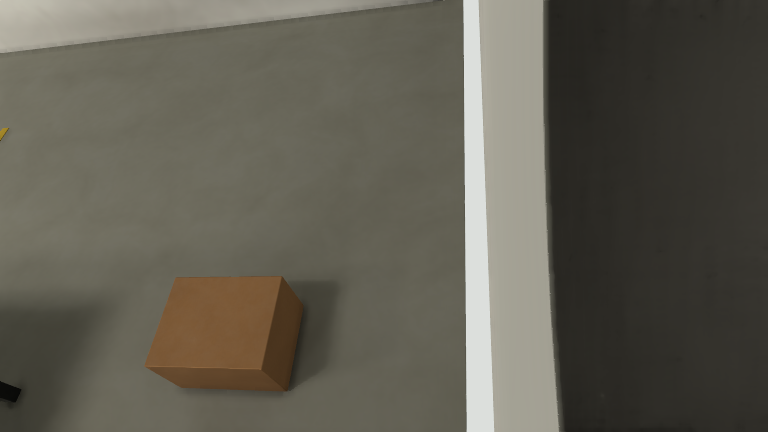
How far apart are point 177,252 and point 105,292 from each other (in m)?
0.39

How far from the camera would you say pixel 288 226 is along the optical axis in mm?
2516

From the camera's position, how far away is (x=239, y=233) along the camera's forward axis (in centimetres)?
254.9

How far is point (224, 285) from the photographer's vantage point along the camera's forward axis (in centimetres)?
204.5

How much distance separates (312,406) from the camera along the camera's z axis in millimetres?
1981

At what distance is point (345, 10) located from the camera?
3.50m

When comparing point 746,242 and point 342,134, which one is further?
point 342,134

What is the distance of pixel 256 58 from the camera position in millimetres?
3385

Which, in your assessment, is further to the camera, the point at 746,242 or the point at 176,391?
the point at 176,391

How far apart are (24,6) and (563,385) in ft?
14.93

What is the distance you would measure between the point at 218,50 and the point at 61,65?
1302mm

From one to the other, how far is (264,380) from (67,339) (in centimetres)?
113.2

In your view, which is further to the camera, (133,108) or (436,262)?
(133,108)

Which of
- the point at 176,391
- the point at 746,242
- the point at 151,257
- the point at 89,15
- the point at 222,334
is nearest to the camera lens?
the point at 746,242

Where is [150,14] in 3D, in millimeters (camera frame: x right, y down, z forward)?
(-1694, -1462, 3656)

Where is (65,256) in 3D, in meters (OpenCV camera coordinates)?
(-1.693, 0.215, 2.678)

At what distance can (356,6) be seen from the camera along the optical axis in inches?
136.34

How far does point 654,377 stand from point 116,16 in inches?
169.82

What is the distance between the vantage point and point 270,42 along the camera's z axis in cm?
346.2

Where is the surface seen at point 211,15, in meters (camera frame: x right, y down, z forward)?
(-1.239, -1.441, 3.620)

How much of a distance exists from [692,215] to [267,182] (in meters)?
2.63

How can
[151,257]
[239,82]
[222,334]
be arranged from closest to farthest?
[222,334] → [151,257] → [239,82]

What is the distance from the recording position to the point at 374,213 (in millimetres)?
2464
